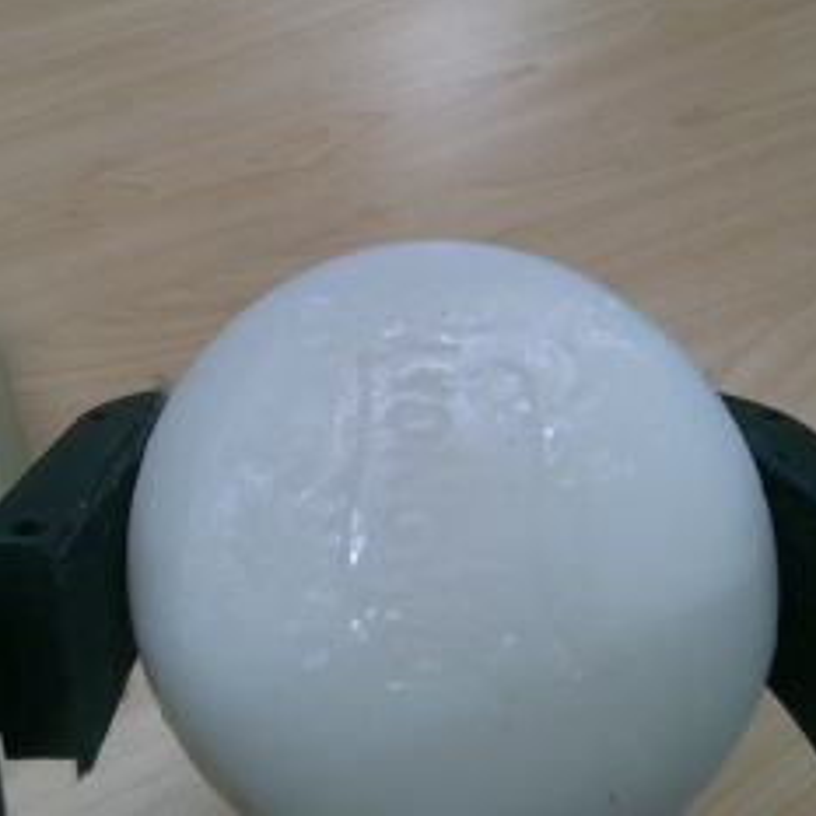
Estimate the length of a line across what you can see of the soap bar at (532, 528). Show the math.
Actual size ≈ 6.1 cm
Opposite edges: (131, 528), (768, 528)
Size in the image = 768 - 131 = 637 px
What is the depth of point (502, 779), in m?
0.061
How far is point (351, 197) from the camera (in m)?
0.284
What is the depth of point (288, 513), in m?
0.068
